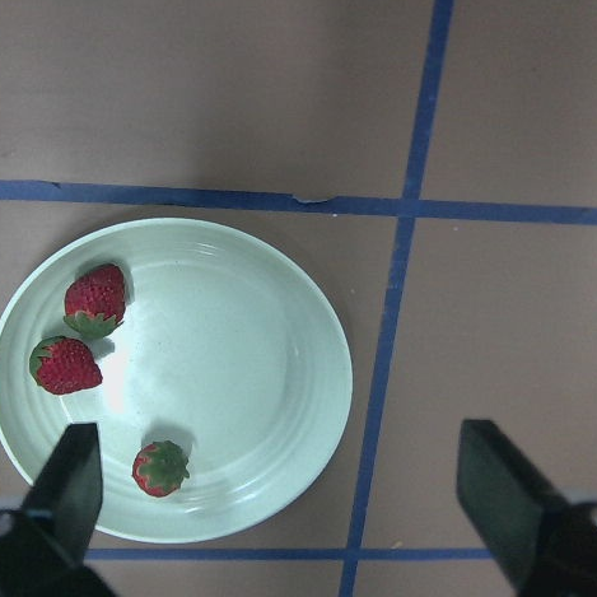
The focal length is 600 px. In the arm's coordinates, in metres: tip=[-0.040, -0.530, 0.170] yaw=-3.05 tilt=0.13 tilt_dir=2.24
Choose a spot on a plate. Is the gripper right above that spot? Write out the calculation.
Plate: at (223, 362)
Spot straight below the gripper: (242, 268)
Offset right in the picture ≈ -0.011 m
Offset up in the picture ≈ -0.058 m
Picture right, in the arm's axes = (cos(yaw), sin(yaw)) = (cos(-3.05), sin(-3.05)) = (-0.996, -0.091)
Picture up, in the arm's axes = (-sin(yaw), cos(yaw)) = (0.091, -0.996)
Move = offset right × picture right + offset up × picture up = -0.011 × (-0.996, -0.091) + (-0.058) × (0.091, -0.996) = (0.006, 0.059) m
New position = tip + move = (-0.040, -0.530) + (0.006, 0.059) = (-0.034, -0.471) m
Distance to move = √(0.006² + 0.059²) = 0.059 m
Lined up (within 0.02 m)? 0.059 ≥ 0.02, so no
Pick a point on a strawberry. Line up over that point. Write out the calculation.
Strawberry: at (63, 362)
Spot straight below the gripper: (242, 268)
Offset right in the picture ≈ -0.095 m
Offset up in the picture ≈ -0.042 m
Picture right, in the arm's axes = (cos(yaw), sin(yaw)) = (cos(-3.05), sin(-3.05)) = (-0.996, -0.091)
Picture up, in the arm's axes = (-sin(yaw), cos(yaw)) = (0.091, -0.996)
Move = offset right × picture right + offset up × picture up = -0.095 × (-0.996, -0.091) + (-0.042) × (0.091, -0.996) = (0.091, 0.050) m
New position = tip + move = (-0.040, -0.530) + (0.091, 0.050) = (0.051, -0.480) m
Distance to move = √(0.091² + 0.050²) = 0.104 m
Lined up already (within 0.02 m)? 0.104 ≥ 0.02, so no
